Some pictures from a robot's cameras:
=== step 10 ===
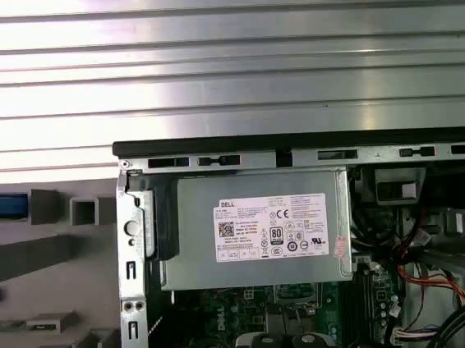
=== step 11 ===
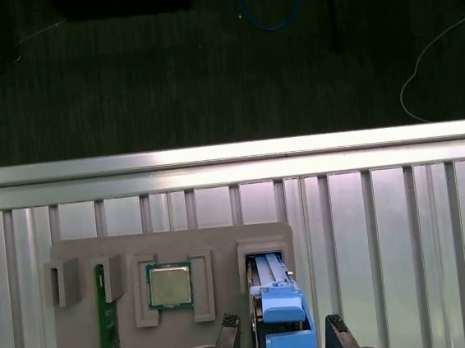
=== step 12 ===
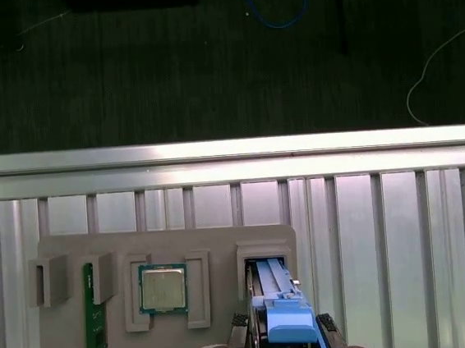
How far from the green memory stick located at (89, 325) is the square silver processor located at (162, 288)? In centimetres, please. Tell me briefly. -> 5.6 cm or so.
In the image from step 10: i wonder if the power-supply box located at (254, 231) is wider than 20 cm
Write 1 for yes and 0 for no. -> 0
